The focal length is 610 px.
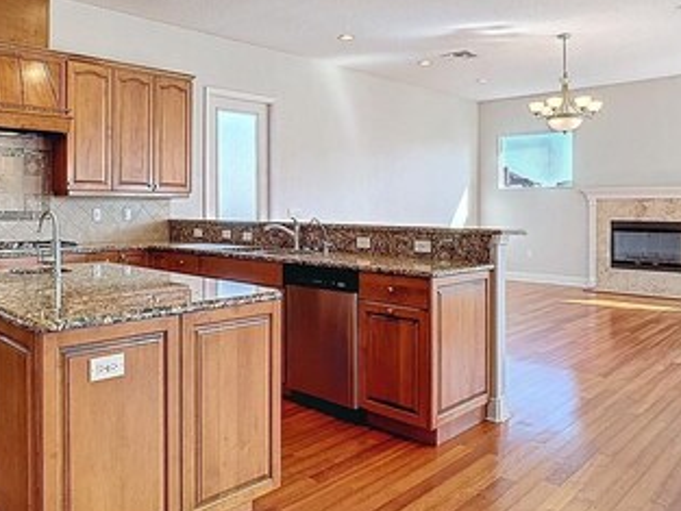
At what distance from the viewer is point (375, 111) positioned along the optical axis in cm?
825

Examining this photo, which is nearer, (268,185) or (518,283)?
(268,185)

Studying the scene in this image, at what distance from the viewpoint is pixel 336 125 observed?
25.1 feet

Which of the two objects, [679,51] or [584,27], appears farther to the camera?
[679,51]

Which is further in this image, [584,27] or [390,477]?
[584,27]

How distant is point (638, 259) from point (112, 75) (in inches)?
289

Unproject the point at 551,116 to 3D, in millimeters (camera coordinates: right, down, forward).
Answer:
(2267, -1545, 6771)

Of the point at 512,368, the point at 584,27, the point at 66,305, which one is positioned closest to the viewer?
the point at 66,305

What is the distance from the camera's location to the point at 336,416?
3665mm

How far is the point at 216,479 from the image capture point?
2300mm

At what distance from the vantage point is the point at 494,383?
3.64m

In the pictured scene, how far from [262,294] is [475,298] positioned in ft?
4.98

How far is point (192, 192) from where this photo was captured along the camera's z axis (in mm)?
5872

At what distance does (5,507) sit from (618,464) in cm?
268

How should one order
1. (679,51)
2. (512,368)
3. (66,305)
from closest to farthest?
(66,305), (512,368), (679,51)

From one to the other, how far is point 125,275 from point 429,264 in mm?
1688

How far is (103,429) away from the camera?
6.32 ft

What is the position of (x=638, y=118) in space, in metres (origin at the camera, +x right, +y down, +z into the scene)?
(4.14, -1.96, 8.84)

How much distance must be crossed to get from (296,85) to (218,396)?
5.41m

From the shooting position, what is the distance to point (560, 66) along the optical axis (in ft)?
25.2

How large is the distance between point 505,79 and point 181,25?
4.80 metres

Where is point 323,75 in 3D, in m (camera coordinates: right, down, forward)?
(-0.24, -2.26, 7.41)

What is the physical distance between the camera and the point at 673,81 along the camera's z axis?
854 centimetres
